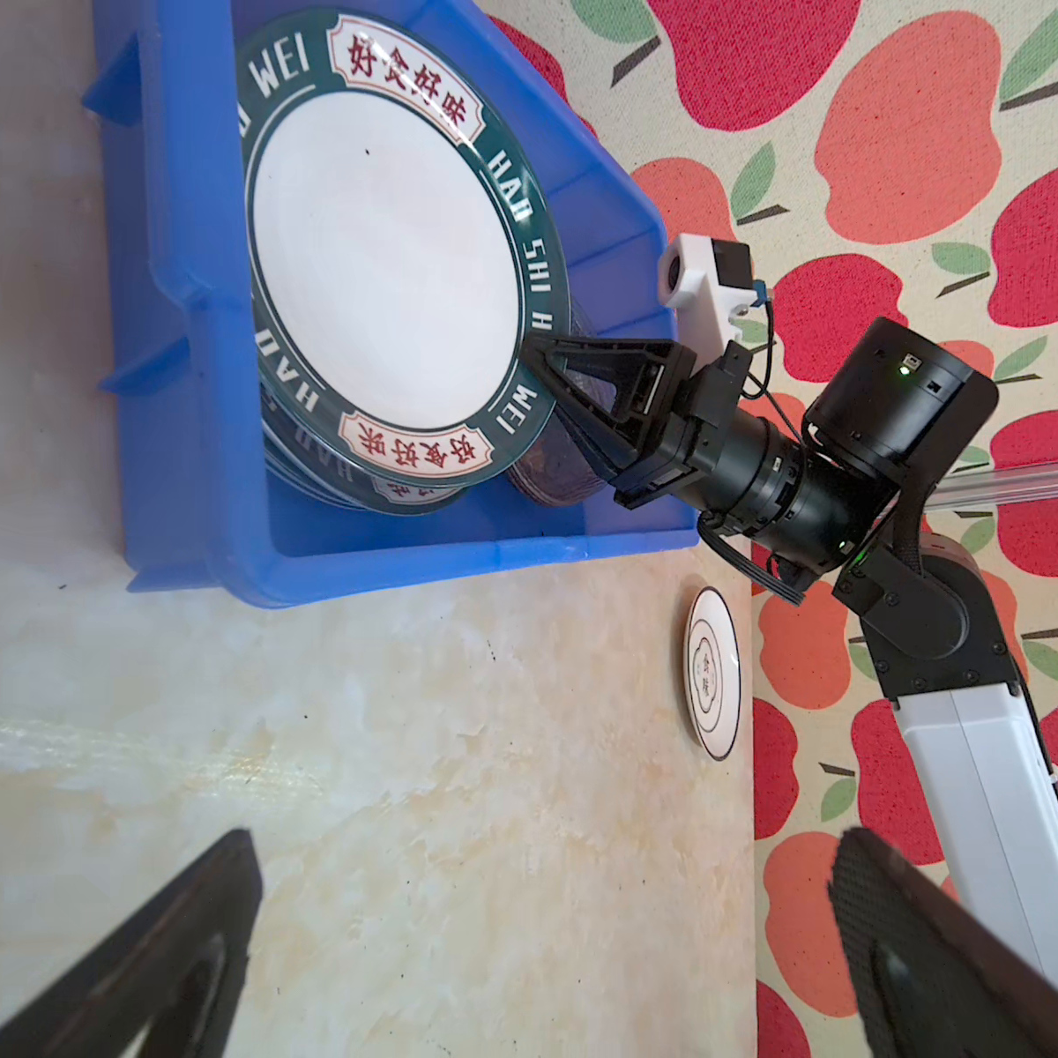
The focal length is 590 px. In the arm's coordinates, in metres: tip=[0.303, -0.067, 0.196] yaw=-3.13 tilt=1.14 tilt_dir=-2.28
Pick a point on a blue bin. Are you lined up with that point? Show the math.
Blue bin: at (223, 526)
Going straight down, the gripper lands at: (74, 784)
Offset right in the picture ≈ -0.012 m (measured in the arm's xy plane; from this camera angle, the point appears right of the landing spot)
Offset up in the picture ≈ 0.063 m
Picture right, in the arm's axes = (cos(yaw), sin(yaw)) = (cos(-3.13), sin(-3.13)) = (-1.000, -0.012)
Picture up, in the arm's axes = (-sin(yaw), cos(yaw)) = (0.012, -1.000)
Move = offset right × picture right + offset up × picture up = -0.012 × (-1.000, -0.012) + 0.063 × (0.012, -1.000) = (0.013, -0.063) m
Target = tip + move = (0.303, -0.067) + (0.013, -0.063) = (0.316, -0.130) m
Distance to move = √(0.013² + (-0.063)²) = 0.064 m
Lined up (within 0.02 m)? 0.064 ≥ 0.02, so no
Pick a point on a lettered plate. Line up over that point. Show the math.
Lettered plate: at (406, 248)
Going straight down, the gripper lands at: (74, 784)
Offset right in the picture ≈ 0.067 m
Offset up in the picture ≈ 0.211 m
Picture right, in the arm's axes = (cos(yaw), sin(yaw)) = (cos(-3.13), sin(-3.13)) = (-1.000, -0.012)
Picture up, in the arm's axes = (-sin(yaw), cos(yaw)) = (0.012, -1.000)
Move = offset right × picture right + offset up × picture up = 0.067 × (-1.000, -0.012) + 0.211 × (0.012, -1.000) = (-0.064, -0.212) m
Target = tip + move = (0.303, -0.067) + (-0.064, -0.212) = (0.239, -0.279) m
Distance to move = √((-0.064)² + (-0.212)²) = 0.221 m
Already lined up (within 0.02 m)? 0.221 ≥ 0.02, so no
